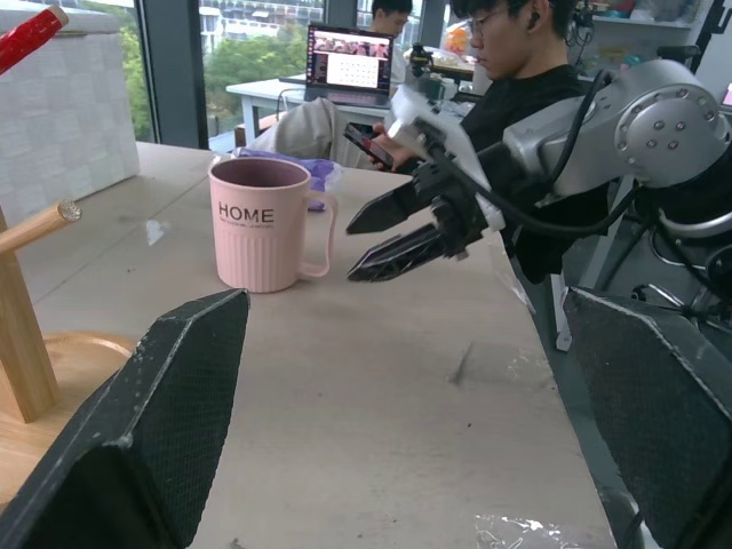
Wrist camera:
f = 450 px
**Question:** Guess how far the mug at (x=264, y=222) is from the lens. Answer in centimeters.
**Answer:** 35.1 cm

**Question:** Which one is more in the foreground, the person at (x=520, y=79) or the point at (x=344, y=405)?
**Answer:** the point at (x=344, y=405)

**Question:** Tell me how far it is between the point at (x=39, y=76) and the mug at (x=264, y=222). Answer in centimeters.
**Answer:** 30.6 cm

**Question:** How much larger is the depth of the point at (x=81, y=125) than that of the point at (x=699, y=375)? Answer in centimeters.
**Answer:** 43.4 cm

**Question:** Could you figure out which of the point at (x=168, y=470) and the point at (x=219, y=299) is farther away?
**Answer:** the point at (x=219, y=299)

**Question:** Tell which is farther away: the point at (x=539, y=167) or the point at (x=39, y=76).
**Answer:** the point at (x=39, y=76)

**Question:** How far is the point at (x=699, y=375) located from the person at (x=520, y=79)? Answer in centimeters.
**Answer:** 97.6 cm

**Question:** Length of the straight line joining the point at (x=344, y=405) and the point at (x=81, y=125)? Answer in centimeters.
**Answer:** 44.6 cm

